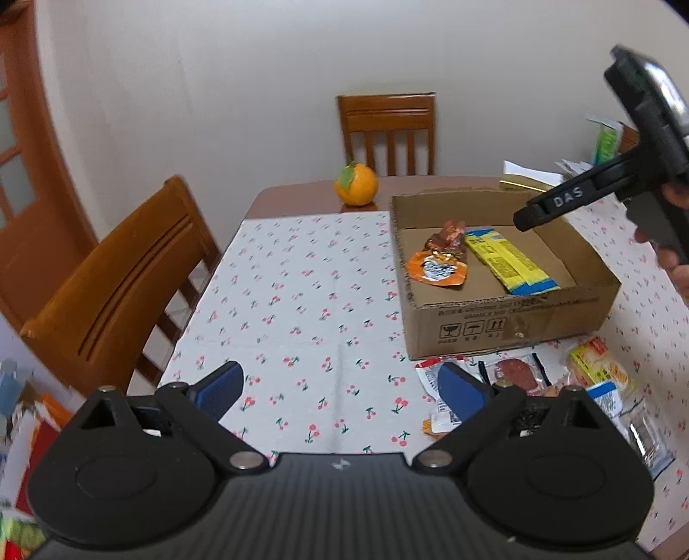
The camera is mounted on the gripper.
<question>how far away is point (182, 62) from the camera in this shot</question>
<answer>approx. 97.4 cm</answer>
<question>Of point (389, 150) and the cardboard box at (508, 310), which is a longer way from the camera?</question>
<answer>point (389, 150)</answer>
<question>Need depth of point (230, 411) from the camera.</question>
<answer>approx. 28.9 cm</answer>
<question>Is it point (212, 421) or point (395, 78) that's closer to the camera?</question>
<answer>point (212, 421)</answer>
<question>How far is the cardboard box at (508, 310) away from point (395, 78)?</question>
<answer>approx. 114.6 cm</answer>
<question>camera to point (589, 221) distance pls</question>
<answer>approx. 48.9 cm</answer>
